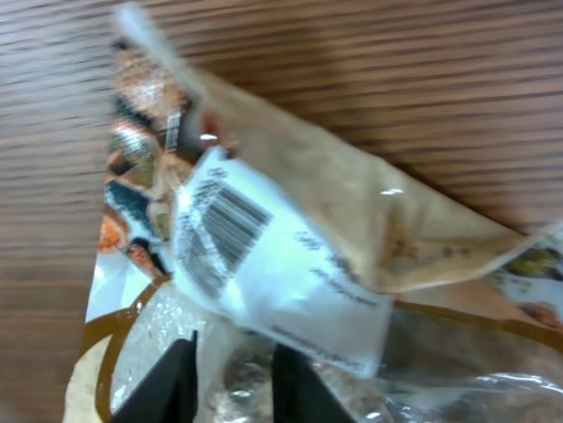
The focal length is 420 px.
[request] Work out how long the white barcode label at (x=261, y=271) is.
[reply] 5.8 cm.
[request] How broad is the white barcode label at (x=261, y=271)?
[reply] 2.8 cm.
